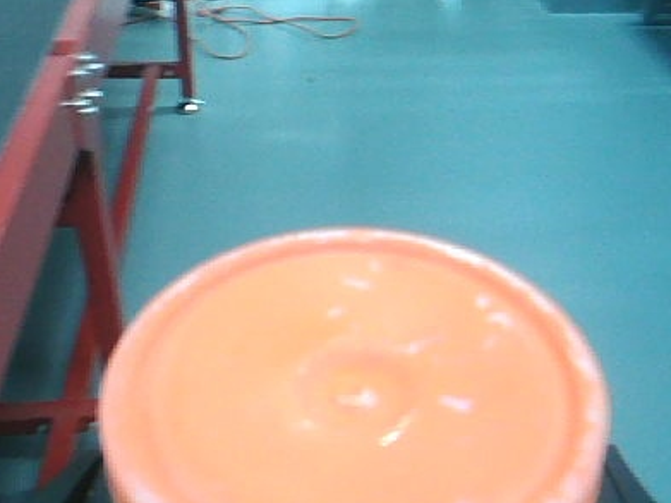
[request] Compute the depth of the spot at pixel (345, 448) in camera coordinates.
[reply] around 3.3 inches
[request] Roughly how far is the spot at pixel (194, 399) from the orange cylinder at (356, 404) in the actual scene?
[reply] around 0.7 inches
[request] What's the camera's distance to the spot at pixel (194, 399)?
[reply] around 3.5 inches
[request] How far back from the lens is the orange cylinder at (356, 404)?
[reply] around 3.5 inches
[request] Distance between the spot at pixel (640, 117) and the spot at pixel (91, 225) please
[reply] around 69.2 inches
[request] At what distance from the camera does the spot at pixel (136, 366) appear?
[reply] around 3.6 inches
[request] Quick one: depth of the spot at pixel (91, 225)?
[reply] around 43.6 inches
